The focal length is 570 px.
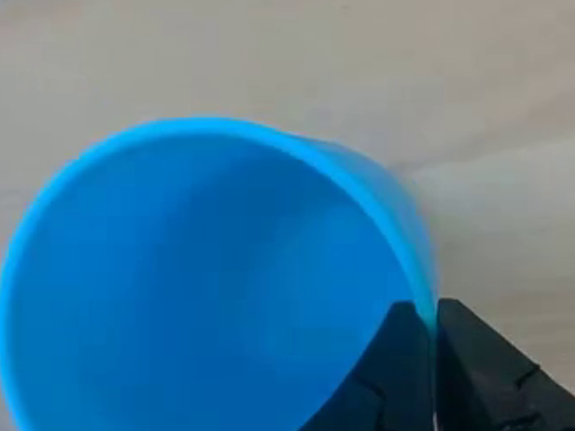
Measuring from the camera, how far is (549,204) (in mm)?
189

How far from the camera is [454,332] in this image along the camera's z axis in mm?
86

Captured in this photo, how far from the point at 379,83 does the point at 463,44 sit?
3.3 cm

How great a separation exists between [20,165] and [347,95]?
0.486 ft

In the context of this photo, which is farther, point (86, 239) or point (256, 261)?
point (256, 261)

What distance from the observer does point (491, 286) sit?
196mm

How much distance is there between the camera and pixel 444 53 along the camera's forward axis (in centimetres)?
20.1

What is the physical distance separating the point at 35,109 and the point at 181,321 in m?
0.152

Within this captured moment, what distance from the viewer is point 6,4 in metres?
0.264

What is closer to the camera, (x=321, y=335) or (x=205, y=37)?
(x=321, y=335)

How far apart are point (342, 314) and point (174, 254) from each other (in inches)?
1.94

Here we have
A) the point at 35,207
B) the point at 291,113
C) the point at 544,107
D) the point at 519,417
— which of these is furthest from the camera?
the point at 291,113

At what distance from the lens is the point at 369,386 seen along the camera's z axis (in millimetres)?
70

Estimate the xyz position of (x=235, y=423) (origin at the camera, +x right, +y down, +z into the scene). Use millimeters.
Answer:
(-13, 52, 145)

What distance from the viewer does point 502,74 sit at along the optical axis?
0.194 metres

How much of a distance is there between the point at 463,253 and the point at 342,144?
0.197 feet

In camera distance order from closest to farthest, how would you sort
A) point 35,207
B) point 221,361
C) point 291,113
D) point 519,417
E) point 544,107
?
point 519,417 < point 35,207 < point 221,361 < point 544,107 < point 291,113

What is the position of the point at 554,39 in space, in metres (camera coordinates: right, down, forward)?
(0.093, -0.061, 0.188)

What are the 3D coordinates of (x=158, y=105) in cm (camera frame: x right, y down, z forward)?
(-5.1, -4.4, 24.0)

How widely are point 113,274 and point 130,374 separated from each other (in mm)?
24

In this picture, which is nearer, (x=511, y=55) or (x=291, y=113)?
(x=511, y=55)

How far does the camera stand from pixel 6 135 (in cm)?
26.6

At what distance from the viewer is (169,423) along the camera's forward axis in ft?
0.447
